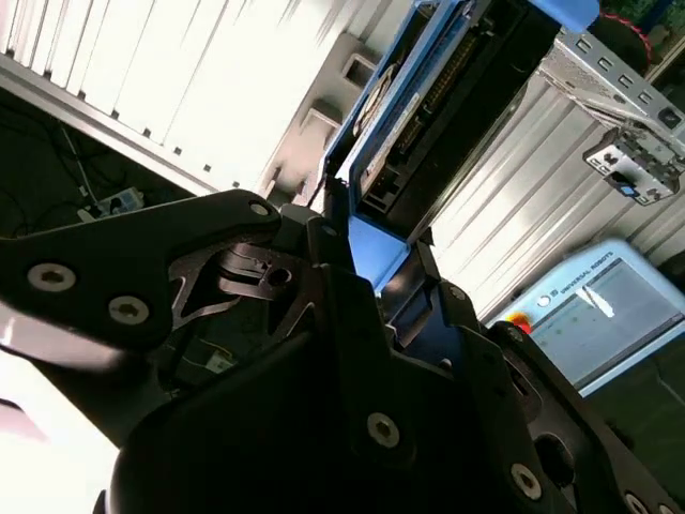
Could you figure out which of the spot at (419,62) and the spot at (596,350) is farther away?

The spot at (596,350)

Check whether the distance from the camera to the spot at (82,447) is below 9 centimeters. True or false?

True

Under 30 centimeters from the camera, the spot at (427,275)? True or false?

True

